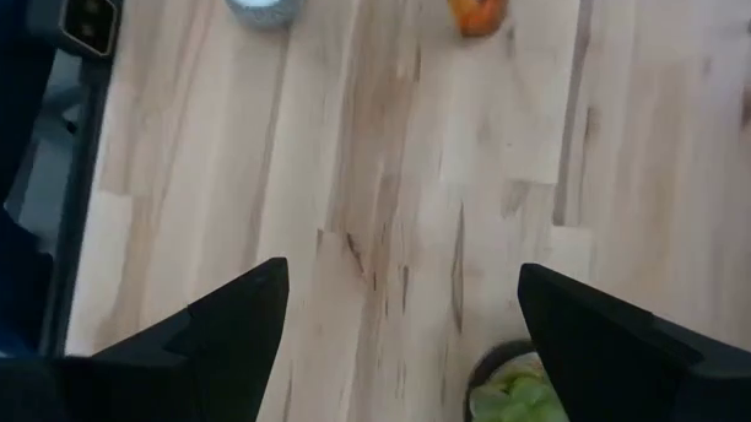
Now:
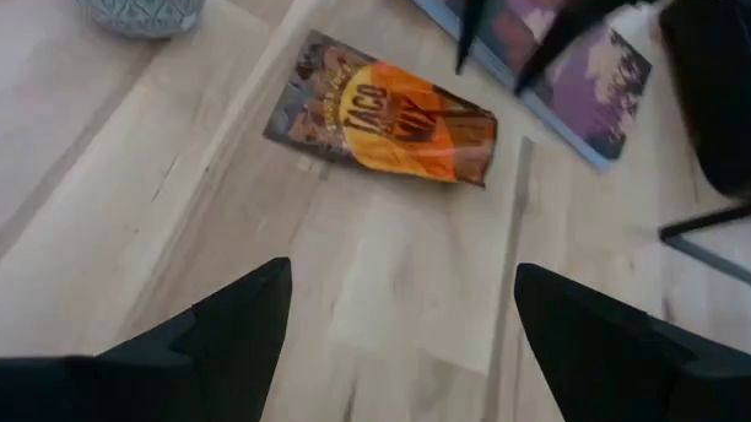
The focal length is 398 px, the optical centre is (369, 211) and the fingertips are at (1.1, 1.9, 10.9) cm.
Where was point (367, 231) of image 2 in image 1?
[454, 106]
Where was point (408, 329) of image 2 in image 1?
[492, 165]
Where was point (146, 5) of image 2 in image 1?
[279, 8]
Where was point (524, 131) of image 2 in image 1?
out of view
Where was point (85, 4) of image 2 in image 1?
[247, 21]
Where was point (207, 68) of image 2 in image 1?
[321, 26]
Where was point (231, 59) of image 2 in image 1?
[333, 14]
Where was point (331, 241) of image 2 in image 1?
[431, 120]
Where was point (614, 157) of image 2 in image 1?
out of view
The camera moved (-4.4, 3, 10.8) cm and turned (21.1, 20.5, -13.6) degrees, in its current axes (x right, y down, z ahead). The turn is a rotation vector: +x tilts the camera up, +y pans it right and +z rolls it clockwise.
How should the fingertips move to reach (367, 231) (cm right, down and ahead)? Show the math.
Match in image 1: (454, 106)
Lens distortion: small
Without the rotation = (454, 106) rotated by (-21.1, -20.5, 13.6) degrees = (313, 261)
Disparity in x = 313 - 367 = -54 px
Pixels from centre = 313 - 369 = -56 px
Depth = (focal length * move right - pixels from centre * move ahead) / disparity = (398 * (-4.4) - (-56) * 10.8) / (-54) = (-1751.2 - (-604.8)) / (-54) = -1146.4 / (-54) = 21.2 cm
Right of the camera = (x - centre x) * depth / focal length = (367 - 369) * 21.2 / 398 = -0.1 cm
Down from the camera = (y - centre y) * depth / focal length = (231 - 211) * 21.2 / 398 = 1.1 cm
From the fingertips = (right, down, depth) - fingertips = (-0.1, 1.1, 21.2) - (1.1, 1.9, 10.9) = (-1.2, -0.8, 10.3) cm
Between the fingers? no
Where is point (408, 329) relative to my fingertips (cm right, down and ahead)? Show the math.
Match in image 1: (492, 165)
Lens distortion: small
Without the rotation = (492, 165) rotated by (-21.1, -20.5, 13.6) degrees = (337, 326)
Disparity in x = 337 - 408 = -71 px
Pixels from centre = 337 - 369 = -32 px
Depth = (focal length * move right - pixels from centre * move ahead) / disparity = (398 * (-4.4) - (-32) * 10.8) / (-71) = (-1751.2 - (-345.6)) / (-71) = -1405.6 / (-71) = 19.8 cm
Right of the camera = (x - centre x) * depth / focal length = (408 - 369) * 19.8 / 398 = 1.9 cm
Down from the camera = (y - centre y) * depth / focal length = (329 - 211) * 19.8 / 398 = 5.9 cm
From the fingertips = (right, down, depth) - fingertips = (1.9, 5.9, 19.8) - (1.1, 1.9, 10.9) = (0.8, 4.0, 8.9) cm
Between the fingers? no
